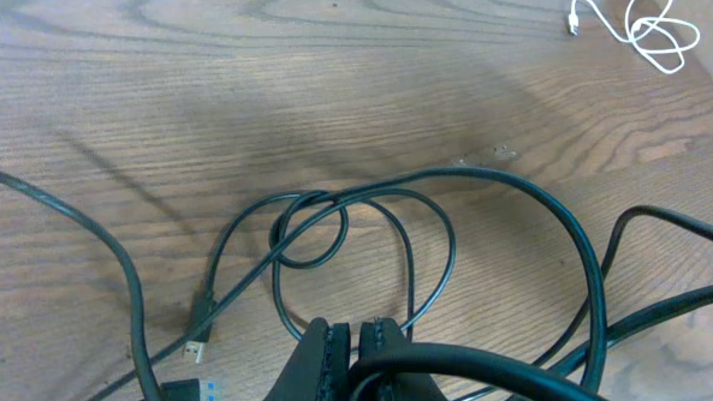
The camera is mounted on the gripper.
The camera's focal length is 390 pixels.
1. Compute the depth of pixel [634, 240] in camera coordinates. Use m. Use a full sentence.
From where the picture was taken, pixel [634, 240] is about 0.418 m away.
2. Next, the distance between pixel [88, 155] and pixel [634, 240]. Use m. Use a full sentence.
Measured in 3D, the distance from pixel [88, 155] to pixel [634, 240] is 0.519 m.
3. From this vantage point, how far off is pixel [21, 106]? Use m. Use a full sentence.
Measured from the camera, pixel [21, 106] is 0.281 m away.
4. Which has the lower depth value, pixel [64, 173] or pixel [385, 175]? Use a full sentence.
Between pixel [385, 175] and pixel [64, 173], the nearer to the camera turns out to be pixel [64, 173].
5. Estimate the distance that separates pixel [428, 322] and pixel [21, 106]. Use m. Use a full sentence.
The segment joining pixel [428, 322] and pixel [21, 106] has a length of 0.345 m.
6. Can you estimate how far pixel [308, 215] is from pixel [385, 175]? Use m. Use a full sentence.
Between pixel [385, 175] and pixel [308, 215], the distance is 0.083 m.
7. Distance of pixel [88, 155] from camera < 0.19 m?
No
8. Checking: how far is pixel [308, 215] from my camera right now? Use m. Use a full sentence.
The distance between the lens and pixel [308, 215] is 0.315 m.
